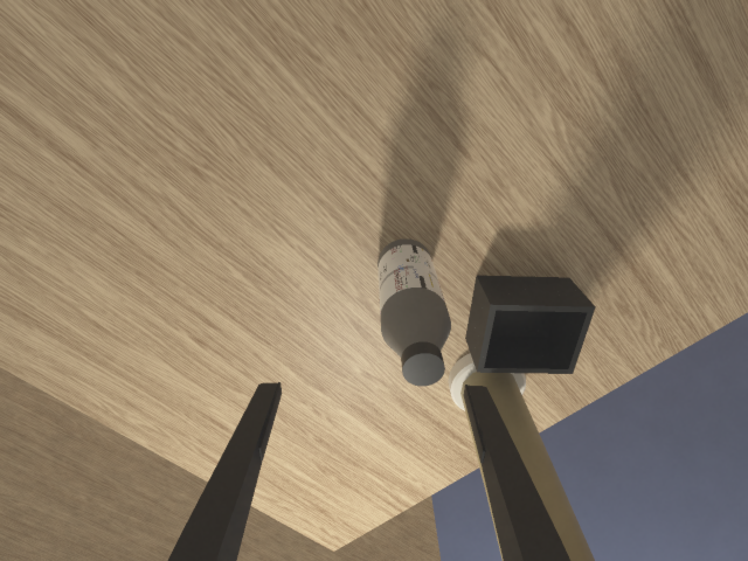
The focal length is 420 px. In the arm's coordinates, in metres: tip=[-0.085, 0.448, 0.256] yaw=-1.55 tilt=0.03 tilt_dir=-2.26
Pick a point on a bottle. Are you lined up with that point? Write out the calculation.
Bottle: at (413, 310)
Where the gripper would land: (368, 180)
Error right in the picture ~ 0.033 m
Error up in the picture ~ -0.065 m
Picture right, in the arm's axes = (cos(yaw), sin(yaw)) = (cos(-1.55), sin(-1.55)) = (0.021, -1.000)
Picture up, in the arm's axes = (-sin(yaw), cos(yaw)) = (1.000, 0.021)
Move = error right * picture right + error up * picture up = 0.033 * (0.021, -1.000) + (-0.065) * (1.000, 0.021) = (-0.064, -0.034) m
New position = tip + move = (-0.085, 0.448) + (-0.064, -0.034) = (-0.149, 0.414) m
Distance to move = sqrt((-0.064)**2 + (-0.034)**2) = 0.072 m
Lined up (within 0.02 m)? 0.072 >= 0.02, so no
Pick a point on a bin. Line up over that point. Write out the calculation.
Bin: at (527, 330)
Where the gripper would land: (368, 180)
Error right in the picture ~ 0.181 m
Error up in the picture ~ -0.172 m
Picture right, in the arm's axes = (cos(yaw), sin(yaw)) = (cos(-1.55), sin(-1.55)) = (0.021, -1.000)
Picture up, in the arm's axes = (-sin(yaw), cos(yaw)) = (1.000, 0.021)
Move = error right * picture right + error up * picture up = 0.181 * (0.021, -1.000) + (-0.172) * (1.000, 0.021) = (-0.168, -0.185) m
New position = tip + move = (-0.085, 0.448) + (-0.168, -0.185) = (-0.253, 0.263) m
Distance to move = sqrt((-0.168)**2 + (-0.185)**2) = 0.250 m
Lined up already (within 0.02 m)? 0.250 >= 0.02, so no
